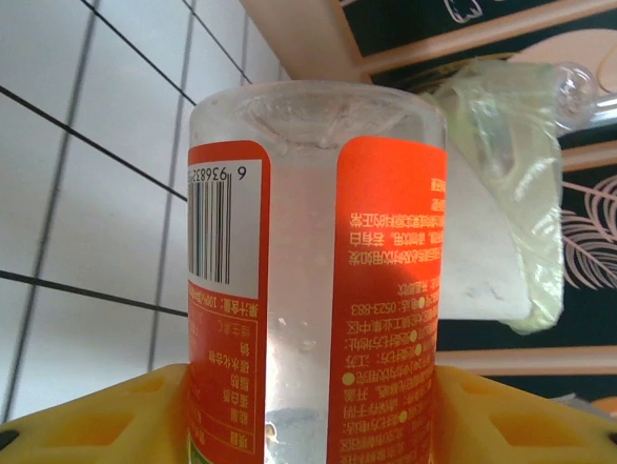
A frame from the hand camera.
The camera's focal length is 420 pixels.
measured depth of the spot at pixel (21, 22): 0.24 meters
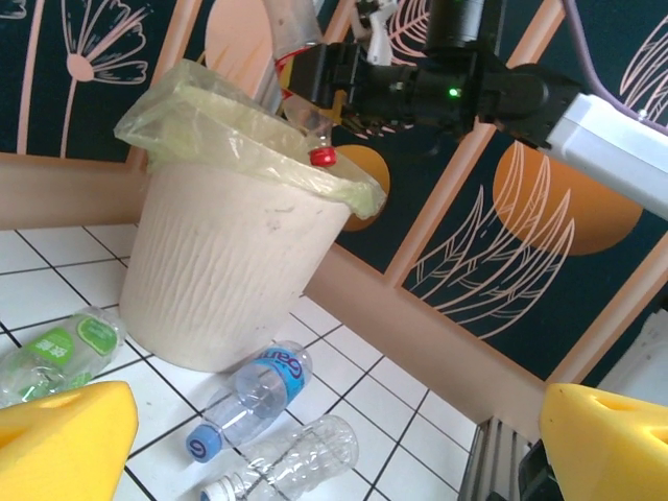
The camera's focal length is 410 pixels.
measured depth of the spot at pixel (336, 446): 0.50 meters
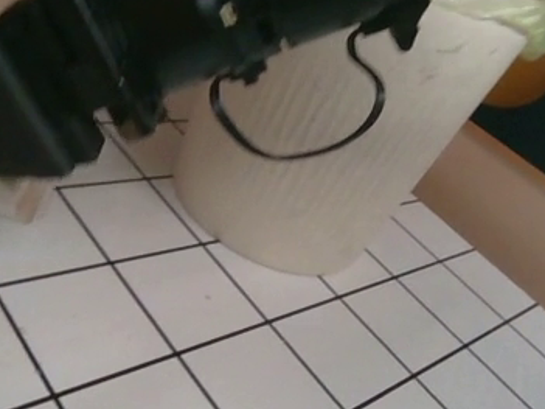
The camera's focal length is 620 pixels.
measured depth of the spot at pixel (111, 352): 0.42 meters
